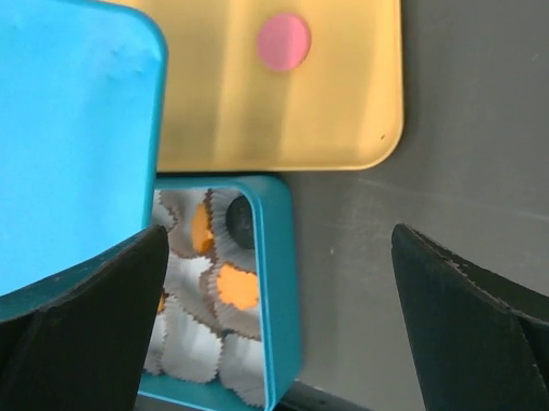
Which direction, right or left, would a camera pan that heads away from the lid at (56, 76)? right
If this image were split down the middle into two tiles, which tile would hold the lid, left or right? left
